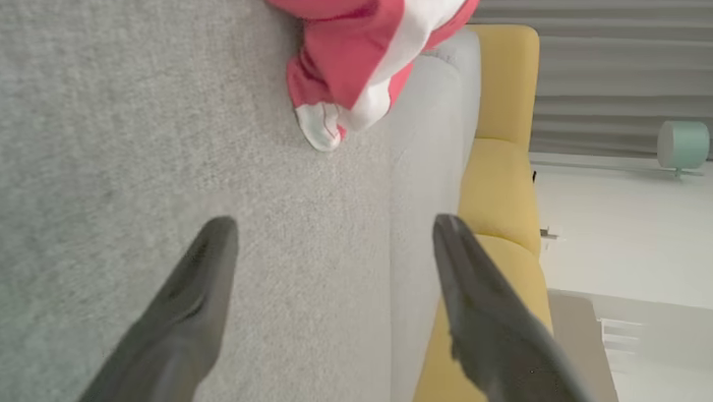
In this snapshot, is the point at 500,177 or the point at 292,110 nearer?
the point at 292,110

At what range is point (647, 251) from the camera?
2.329 meters

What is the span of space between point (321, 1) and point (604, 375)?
1.760m

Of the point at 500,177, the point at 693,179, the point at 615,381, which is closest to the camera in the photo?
the point at 615,381

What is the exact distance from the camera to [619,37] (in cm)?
337.2

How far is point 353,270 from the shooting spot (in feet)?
0.923

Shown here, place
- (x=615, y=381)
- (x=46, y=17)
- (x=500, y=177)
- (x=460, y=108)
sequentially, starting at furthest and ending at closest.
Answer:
(x=500, y=177)
(x=615, y=381)
(x=460, y=108)
(x=46, y=17)

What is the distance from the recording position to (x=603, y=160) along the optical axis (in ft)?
11.845

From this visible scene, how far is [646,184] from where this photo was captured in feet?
10.302

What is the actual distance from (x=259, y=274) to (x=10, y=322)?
89 mm

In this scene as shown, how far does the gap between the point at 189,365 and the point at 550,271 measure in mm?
2287

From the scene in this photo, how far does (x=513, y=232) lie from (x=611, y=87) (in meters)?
2.260

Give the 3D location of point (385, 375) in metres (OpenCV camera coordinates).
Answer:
(0.024, 0.144, 0.416)

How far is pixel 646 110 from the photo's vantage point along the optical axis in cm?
351.2

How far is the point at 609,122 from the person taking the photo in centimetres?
359.7

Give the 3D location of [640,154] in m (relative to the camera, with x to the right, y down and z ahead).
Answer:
(2.037, -0.338, 3.639)

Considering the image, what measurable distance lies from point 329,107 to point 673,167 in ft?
11.544

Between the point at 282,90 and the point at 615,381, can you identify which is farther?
the point at 615,381

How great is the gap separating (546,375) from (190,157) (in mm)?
99

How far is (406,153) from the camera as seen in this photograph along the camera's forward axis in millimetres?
738

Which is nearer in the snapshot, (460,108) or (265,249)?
(265,249)

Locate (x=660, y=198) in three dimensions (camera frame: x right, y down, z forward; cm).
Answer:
(174.8, -1.3, 291.8)

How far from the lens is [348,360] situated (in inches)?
11.13
